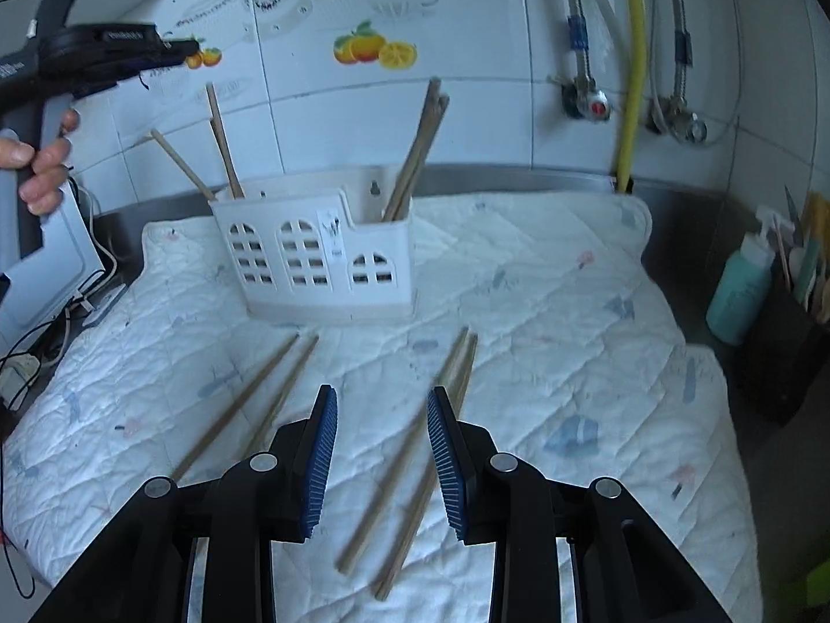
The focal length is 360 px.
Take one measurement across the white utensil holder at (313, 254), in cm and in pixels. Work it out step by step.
Physical span ≈ 15.5 cm
Opposite edges: (308, 173), (317, 322)
Span in the image = √((317 - 308)² + (322 - 173)²) = 149 px
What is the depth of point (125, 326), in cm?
41.7
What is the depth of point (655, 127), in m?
0.304
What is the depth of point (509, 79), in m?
0.335
